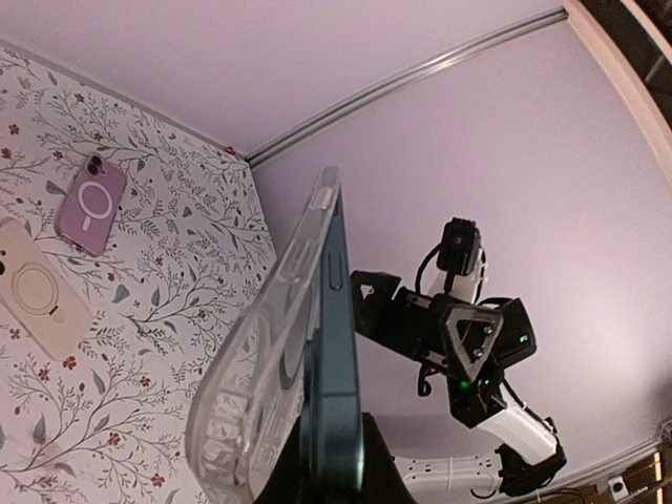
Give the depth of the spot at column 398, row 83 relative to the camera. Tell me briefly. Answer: 80.2 cm or so.
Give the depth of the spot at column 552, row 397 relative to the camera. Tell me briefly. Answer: 61.8 cm or so.
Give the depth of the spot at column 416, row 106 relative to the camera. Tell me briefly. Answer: 79.7 cm or so.
